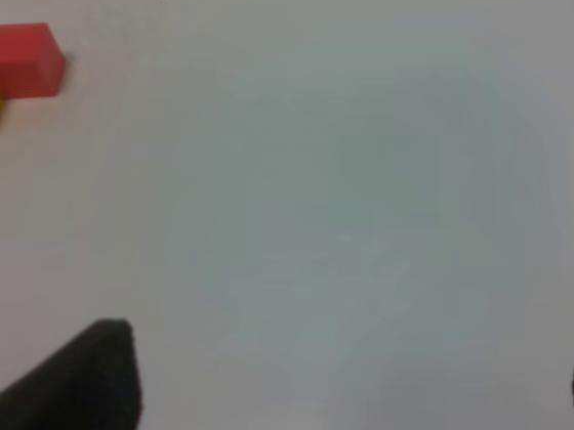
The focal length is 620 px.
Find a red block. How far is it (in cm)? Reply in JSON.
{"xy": [33, 61], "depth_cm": 45.9}
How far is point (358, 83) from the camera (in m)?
0.485
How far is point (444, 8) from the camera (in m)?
0.529
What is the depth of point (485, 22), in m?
0.516
